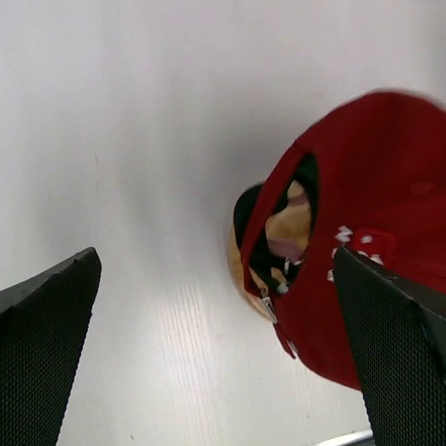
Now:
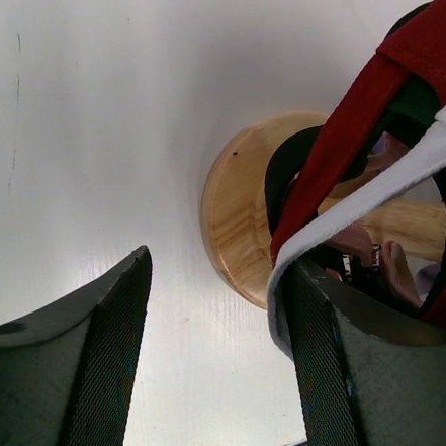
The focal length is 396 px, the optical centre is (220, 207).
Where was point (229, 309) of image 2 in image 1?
[254, 327]
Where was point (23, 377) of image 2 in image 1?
on the gripper
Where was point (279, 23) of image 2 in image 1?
[274, 117]
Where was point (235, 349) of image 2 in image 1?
[262, 358]
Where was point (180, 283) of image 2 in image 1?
[216, 307]
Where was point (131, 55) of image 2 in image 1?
[172, 153]
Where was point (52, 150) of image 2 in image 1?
[125, 220]
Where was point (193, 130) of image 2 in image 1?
[217, 198]
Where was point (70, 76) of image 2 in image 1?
[134, 172]
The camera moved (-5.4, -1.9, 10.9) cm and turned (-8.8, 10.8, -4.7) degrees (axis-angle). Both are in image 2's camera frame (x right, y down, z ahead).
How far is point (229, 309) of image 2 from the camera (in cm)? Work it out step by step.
Match in image 1: (254, 327)
Lens distortion: small
With the camera's turn undone = (254, 327) rotated by (8.8, -10.8, 4.7) degrees = (172, 263)
Parallax in x = 172 - 229 = -57 px
Pixels from centre = 172 - 220 = -48 px
Depth = (focal length × move right - pixels from centre × move ahead) / parallax = (396 × (-5.4) - (-48) × 10.9) / (-57) = (-2138.4 - (-523.2)) / (-57) = -1615.2 / (-57) = 28.3 cm
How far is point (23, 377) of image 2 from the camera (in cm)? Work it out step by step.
Match in image 1: it moves with the camera, so can't triangulate
Depth ≈ 5.3 cm
